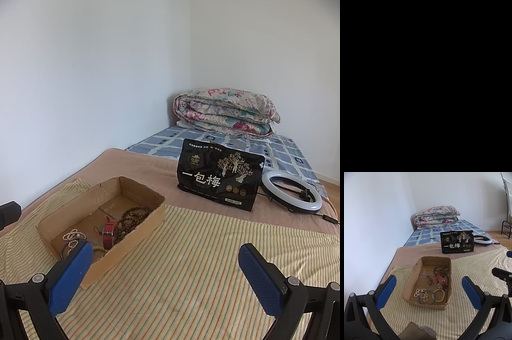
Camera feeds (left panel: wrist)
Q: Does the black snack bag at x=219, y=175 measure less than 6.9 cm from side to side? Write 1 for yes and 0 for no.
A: 0
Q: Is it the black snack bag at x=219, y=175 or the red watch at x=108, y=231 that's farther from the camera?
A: As for the black snack bag at x=219, y=175 and the red watch at x=108, y=231, the farther away is the black snack bag.
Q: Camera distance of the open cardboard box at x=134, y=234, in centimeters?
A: The open cardboard box at x=134, y=234 has a depth from the camera of 31.8 cm.
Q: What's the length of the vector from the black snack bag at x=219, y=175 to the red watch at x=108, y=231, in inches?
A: The vector from the black snack bag at x=219, y=175 to the red watch at x=108, y=231 has a length of 12.6 in.
